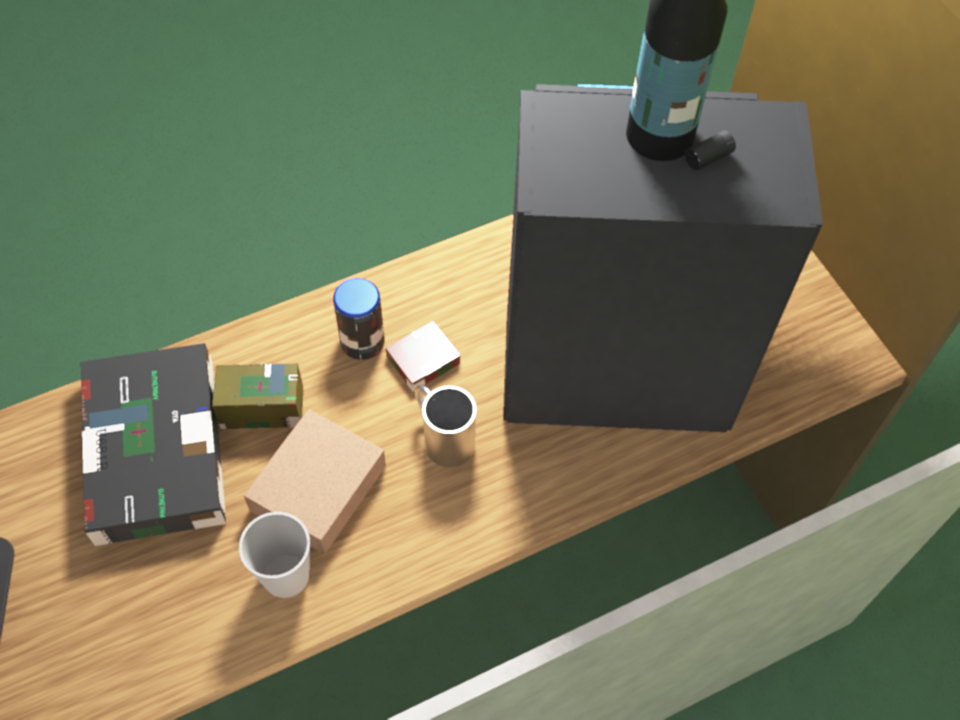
In the comparison between pixel (148, 217) and the mug located at (448, 416), the closer to the camera is the mug located at (448, 416).
The camera's distance to the box located at (317, 478) comes out to 5 ft.
The camera's distance to the cup located at (277, 553) comes out to 5 ft.
Pixel (225, 586) lies at roughly 5 ft from the camera.
The distance between the lens and pixel (412, 163) is 9 ft.
The direct distance between pixel (148, 217) and the mug located at (448, 416) works out to 4 ft.
In camera coordinates, pixel (707, 569) has a depth of 5 ft.
